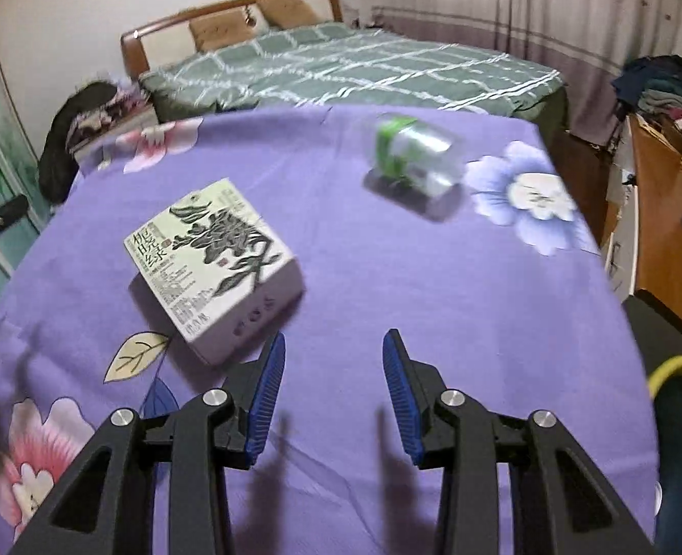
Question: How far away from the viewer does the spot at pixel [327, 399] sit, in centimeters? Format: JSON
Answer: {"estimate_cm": 14.5}

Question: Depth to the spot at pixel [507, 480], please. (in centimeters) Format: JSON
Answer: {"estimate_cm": 10.8}

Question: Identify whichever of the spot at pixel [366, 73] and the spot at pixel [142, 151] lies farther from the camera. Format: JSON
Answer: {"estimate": "spot at pixel [366, 73]"}

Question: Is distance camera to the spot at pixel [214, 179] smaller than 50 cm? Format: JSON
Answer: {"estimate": true}

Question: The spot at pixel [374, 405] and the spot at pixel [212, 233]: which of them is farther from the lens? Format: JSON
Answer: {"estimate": "spot at pixel [212, 233]"}

